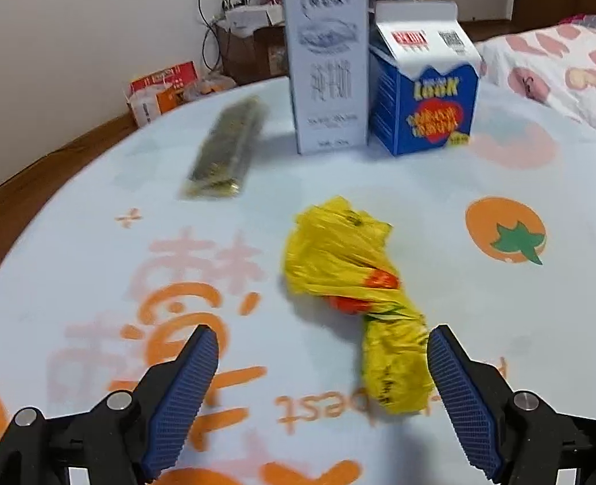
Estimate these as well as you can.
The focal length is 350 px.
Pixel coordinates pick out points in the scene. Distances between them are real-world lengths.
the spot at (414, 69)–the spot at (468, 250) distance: 12.4 centimeters
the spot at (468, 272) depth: 17.6 centimeters
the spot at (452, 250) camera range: 18.7 centimeters
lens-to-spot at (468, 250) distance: 18.6 centimeters
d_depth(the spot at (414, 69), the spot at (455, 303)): 4.1 centimeters
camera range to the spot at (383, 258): 15.7 centimeters
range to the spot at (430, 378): 12.5 centimeters
